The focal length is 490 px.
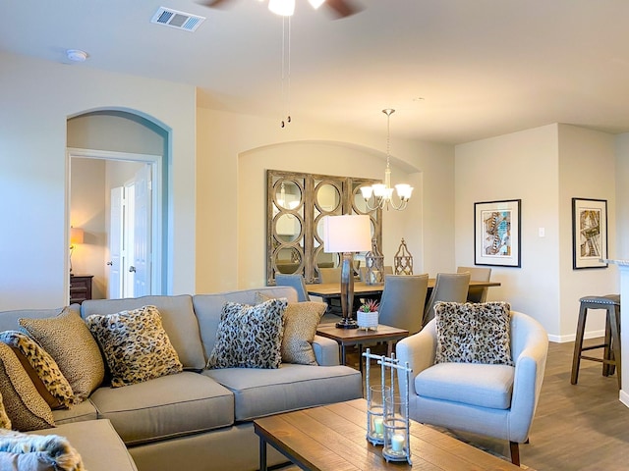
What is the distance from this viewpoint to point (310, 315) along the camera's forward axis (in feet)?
10.5

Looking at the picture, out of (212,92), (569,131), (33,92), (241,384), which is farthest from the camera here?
(569,131)

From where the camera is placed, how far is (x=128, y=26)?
3.48 metres

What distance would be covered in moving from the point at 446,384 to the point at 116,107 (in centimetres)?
365

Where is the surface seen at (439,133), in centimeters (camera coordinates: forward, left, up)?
(677, -172, 139)

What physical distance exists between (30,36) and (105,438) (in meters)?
3.10

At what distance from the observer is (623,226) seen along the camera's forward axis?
673 centimetres

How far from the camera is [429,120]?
19.6 feet

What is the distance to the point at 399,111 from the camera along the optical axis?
18.4 ft

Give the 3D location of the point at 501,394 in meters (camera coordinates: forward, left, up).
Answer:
(2.64, -1.00, -0.85)

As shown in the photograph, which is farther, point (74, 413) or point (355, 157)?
point (355, 157)

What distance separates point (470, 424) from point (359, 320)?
111cm

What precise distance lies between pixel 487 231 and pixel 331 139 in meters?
2.62

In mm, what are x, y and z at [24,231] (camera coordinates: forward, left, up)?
(4035, 2370, 36)

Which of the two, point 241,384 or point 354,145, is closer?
point 241,384

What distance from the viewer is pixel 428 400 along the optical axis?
9.51 ft

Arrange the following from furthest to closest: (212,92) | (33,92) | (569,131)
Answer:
(569,131)
(212,92)
(33,92)

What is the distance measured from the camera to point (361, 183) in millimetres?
7082

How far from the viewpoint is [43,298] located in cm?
412

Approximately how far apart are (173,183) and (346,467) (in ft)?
11.7

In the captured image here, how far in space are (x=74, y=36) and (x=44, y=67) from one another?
2.30 feet

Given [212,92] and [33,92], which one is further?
[212,92]

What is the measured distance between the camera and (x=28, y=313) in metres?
2.63
